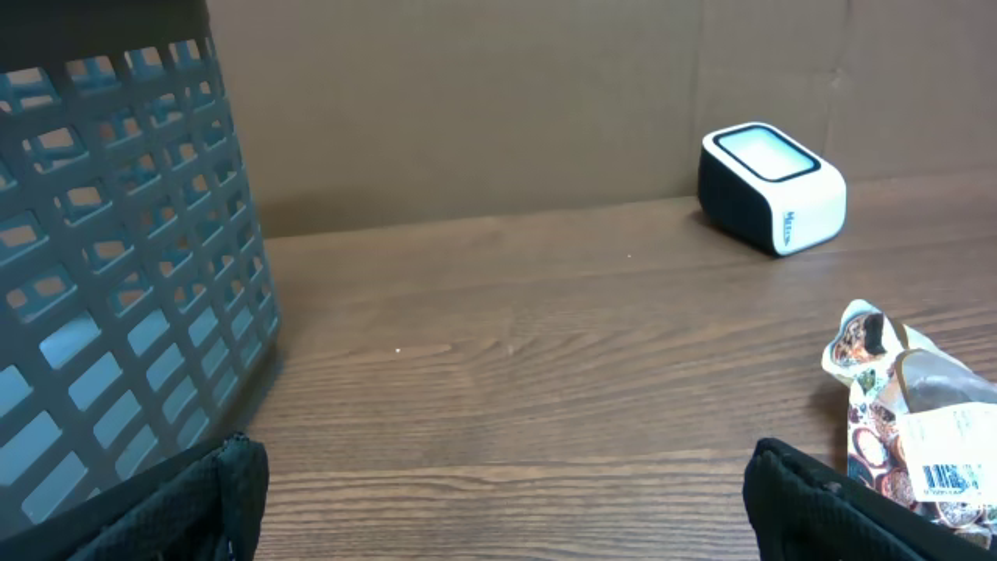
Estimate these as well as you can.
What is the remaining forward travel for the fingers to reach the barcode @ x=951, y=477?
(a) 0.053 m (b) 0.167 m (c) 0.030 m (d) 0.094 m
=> (d) 0.094 m
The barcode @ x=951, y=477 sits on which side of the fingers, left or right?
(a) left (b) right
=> (b) right
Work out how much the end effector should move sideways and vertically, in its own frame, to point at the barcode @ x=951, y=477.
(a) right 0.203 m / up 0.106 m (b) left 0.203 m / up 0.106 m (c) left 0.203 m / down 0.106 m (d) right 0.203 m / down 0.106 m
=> (d) right 0.203 m / down 0.106 m
